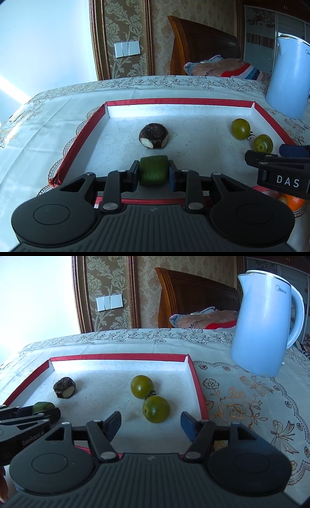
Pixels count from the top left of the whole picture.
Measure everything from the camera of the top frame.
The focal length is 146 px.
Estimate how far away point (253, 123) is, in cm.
24.6
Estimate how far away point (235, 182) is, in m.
0.078
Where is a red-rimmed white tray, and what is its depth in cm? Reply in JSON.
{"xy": [178, 101], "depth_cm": 26.6}
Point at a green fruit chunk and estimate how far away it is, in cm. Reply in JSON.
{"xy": [153, 171], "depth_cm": 13.2}
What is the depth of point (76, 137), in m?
0.238
